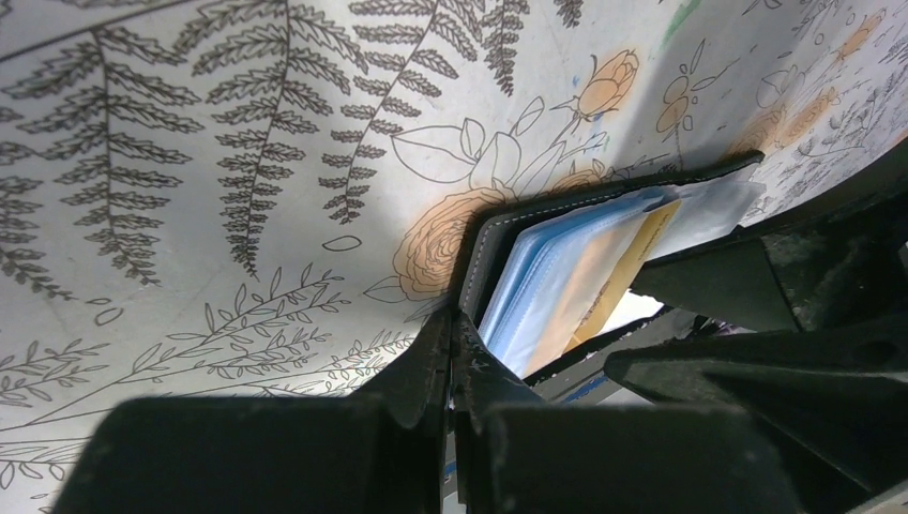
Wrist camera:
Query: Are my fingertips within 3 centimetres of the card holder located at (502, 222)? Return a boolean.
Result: False
